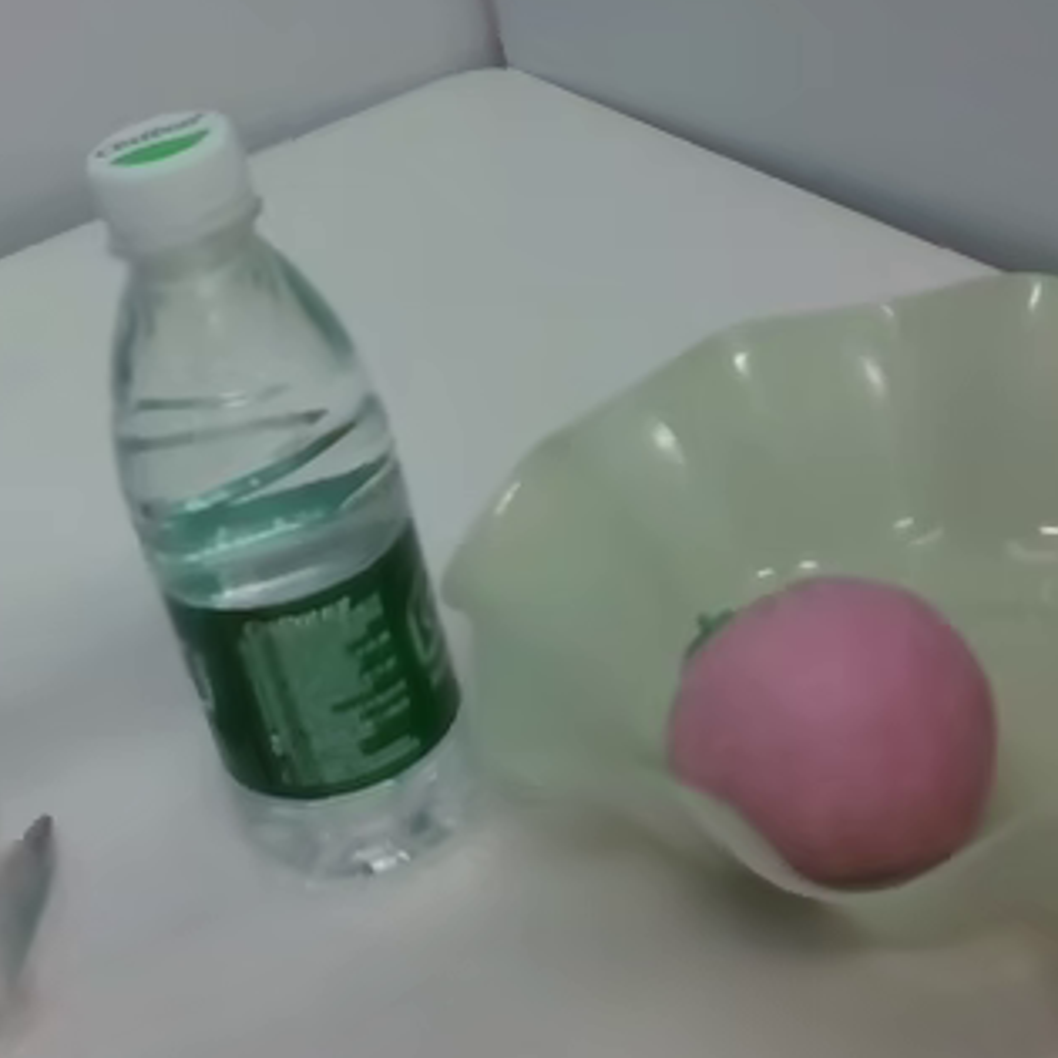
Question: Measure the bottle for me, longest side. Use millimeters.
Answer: 180 mm

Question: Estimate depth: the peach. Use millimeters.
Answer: 400 mm

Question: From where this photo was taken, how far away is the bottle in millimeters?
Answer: 427 mm

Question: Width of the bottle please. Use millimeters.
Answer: 58 mm

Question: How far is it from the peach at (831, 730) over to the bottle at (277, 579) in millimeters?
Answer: 116 mm

